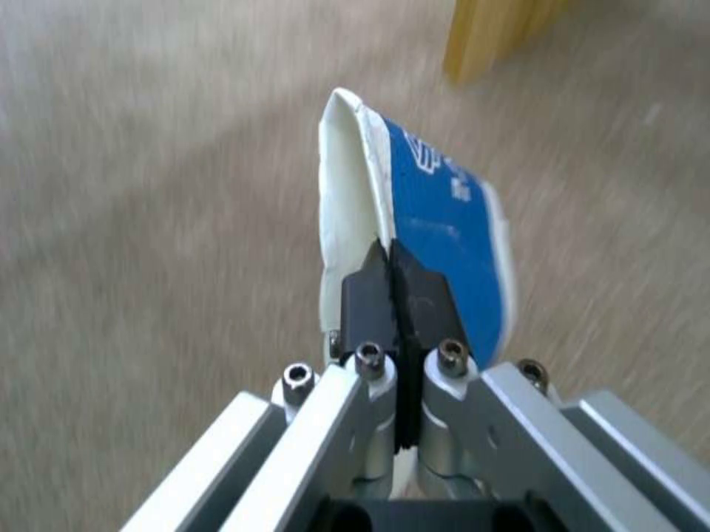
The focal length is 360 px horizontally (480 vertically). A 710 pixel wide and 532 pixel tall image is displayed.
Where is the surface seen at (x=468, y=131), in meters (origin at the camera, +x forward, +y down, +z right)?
(0.361, -0.102, 0.114)

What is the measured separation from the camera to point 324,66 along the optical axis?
15.64 inches

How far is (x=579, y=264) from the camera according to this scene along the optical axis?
0.291 meters

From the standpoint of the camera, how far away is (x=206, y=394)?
22.7 cm

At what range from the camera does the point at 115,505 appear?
19.8 centimetres

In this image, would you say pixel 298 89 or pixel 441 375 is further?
pixel 298 89

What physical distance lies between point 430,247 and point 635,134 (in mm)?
359

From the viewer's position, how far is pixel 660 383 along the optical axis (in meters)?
0.247

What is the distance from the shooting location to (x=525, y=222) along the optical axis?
309 mm

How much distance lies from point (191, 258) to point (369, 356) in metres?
0.223

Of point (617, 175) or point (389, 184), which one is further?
point (617, 175)

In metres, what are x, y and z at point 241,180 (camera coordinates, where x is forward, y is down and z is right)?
(0.311, -0.055, -0.099)

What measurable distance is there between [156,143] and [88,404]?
0.182 metres

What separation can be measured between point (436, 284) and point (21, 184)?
355mm

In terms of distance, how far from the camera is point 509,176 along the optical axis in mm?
334

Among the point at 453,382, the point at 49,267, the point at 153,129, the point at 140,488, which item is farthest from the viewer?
the point at 153,129

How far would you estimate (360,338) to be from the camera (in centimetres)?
10.0

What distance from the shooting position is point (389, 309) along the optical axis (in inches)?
4.31

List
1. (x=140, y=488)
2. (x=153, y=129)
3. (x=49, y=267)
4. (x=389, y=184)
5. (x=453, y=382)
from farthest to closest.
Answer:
(x=153, y=129) > (x=49, y=267) > (x=140, y=488) > (x=389, y=184) > (x=453, y=382)

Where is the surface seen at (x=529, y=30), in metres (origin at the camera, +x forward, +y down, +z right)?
(0.460, -0.229, 0.225)

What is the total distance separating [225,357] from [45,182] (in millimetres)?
207

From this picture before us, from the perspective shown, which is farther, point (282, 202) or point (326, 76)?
point (326, 76)

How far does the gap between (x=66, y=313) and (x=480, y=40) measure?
0.426 meters
